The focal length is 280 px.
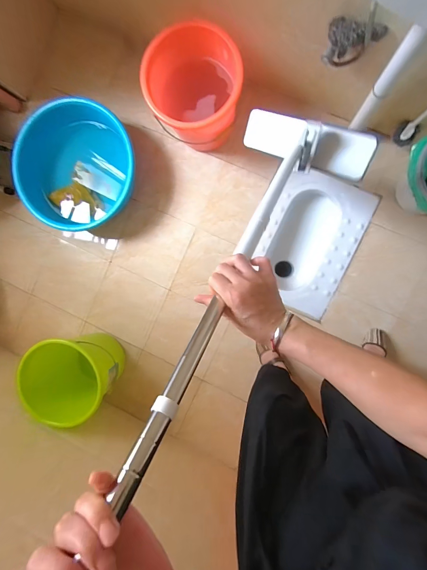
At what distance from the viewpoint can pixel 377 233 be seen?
3.570ft

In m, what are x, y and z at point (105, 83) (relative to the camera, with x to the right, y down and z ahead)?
(-0.486, -0.904, 1.281)

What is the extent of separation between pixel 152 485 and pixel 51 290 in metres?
0.94

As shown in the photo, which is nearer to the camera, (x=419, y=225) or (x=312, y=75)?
(x=312, y=75)

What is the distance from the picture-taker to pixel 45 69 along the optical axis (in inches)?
47.18

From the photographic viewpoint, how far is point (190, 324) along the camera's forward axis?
126.1 cm

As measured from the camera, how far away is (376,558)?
0.20m

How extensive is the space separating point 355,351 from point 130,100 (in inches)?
58.23

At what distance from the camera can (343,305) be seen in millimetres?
1168

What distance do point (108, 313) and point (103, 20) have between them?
46.67 inches

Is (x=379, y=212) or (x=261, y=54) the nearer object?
(x=261, y=54)

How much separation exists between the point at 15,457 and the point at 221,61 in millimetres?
1481

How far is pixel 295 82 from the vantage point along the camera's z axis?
1000 mm

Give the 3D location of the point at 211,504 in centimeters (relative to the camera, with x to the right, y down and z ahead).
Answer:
(-0.8, 79.9, 103.8)

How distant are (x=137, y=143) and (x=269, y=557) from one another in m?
1.34

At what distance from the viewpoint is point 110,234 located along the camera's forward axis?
130.0cm

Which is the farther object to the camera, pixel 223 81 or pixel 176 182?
pixel 176 182

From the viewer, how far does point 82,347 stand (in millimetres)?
1038

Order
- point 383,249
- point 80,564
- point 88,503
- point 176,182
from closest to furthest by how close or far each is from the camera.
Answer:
point 80,564
point 88,503
point 383,249
point 176,182

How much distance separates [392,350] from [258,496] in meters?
0.91

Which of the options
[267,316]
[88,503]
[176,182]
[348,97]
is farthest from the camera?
[176,182]

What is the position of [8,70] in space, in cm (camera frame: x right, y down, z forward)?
(-81.7, -85.5, 113.6)

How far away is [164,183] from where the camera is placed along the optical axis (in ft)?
4.19
